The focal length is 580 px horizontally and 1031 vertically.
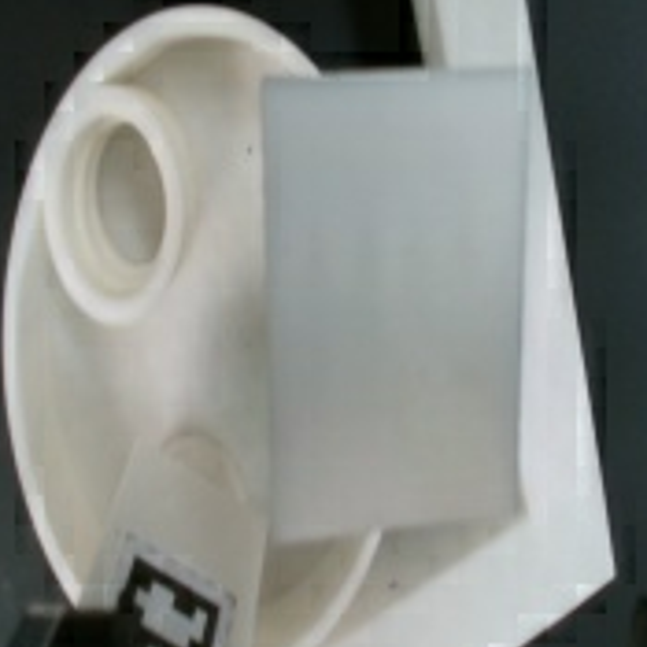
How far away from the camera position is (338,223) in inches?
2.91

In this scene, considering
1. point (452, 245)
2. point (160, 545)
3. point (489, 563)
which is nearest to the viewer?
point (452, 245)

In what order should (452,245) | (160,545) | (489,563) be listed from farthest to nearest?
(489,563)
(160,545)
(452,245)

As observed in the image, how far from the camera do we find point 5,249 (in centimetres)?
17.4

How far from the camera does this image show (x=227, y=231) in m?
0.165

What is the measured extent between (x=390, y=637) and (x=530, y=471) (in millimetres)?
45

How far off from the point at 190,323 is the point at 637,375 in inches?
5.44

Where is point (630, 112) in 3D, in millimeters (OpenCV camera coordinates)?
(91, -35, 172)

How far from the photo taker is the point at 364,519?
0.079 metres

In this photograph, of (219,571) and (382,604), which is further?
(382,604)

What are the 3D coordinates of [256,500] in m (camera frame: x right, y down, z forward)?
(-0.019, 0.029, 0.171)

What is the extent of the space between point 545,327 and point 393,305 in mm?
87

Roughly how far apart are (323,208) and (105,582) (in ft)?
0.251

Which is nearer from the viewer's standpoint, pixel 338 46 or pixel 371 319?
pixel 371 319

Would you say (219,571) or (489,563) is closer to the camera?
(219,571)

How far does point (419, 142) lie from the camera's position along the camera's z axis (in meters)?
0.073

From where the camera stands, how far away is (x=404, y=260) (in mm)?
75

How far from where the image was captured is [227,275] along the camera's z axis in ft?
0.546

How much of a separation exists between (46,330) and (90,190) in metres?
0.024

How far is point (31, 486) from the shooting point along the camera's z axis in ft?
0.484

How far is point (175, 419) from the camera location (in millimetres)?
169

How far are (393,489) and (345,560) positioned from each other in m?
0.089

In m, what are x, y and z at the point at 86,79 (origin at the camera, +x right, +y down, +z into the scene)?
(-0.054, -0.032, 0.138)
